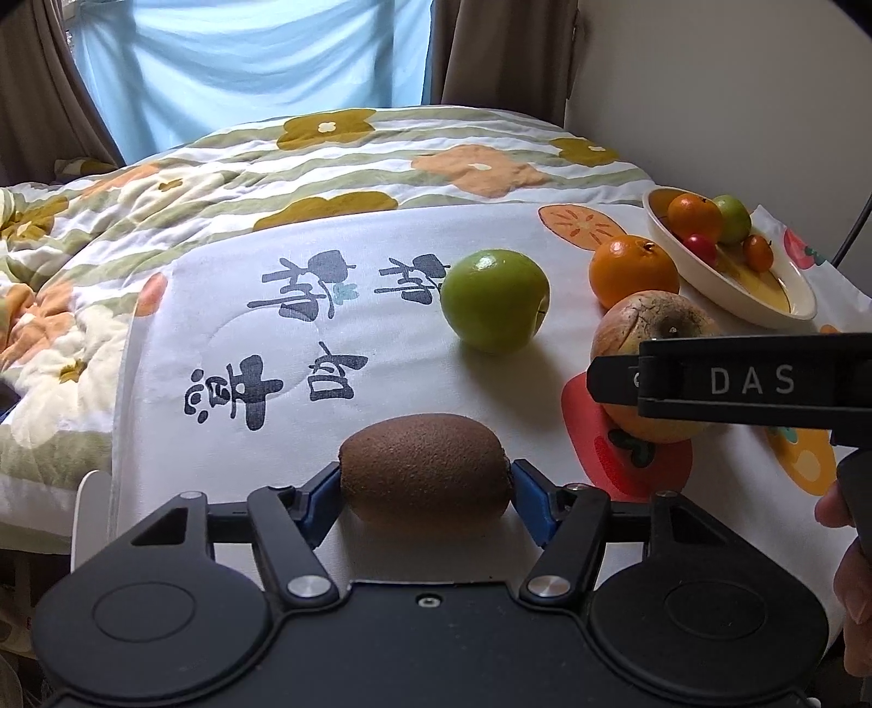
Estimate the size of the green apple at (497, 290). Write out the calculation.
True span ~ 5.5 cm
Edges: (473, 349), (514, 251)
Apparent span = sqrt((514 - 473)**2 + (349 - 251)**2) = 106 px
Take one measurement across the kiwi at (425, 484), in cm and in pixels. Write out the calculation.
True span ~ 4.1 cm
Edges: (425, 414), (425, 533)
Apparent span = 533 - 414 = 119 px
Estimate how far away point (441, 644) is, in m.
0.05
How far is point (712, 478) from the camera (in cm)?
17.4
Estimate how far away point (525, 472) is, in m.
0.12
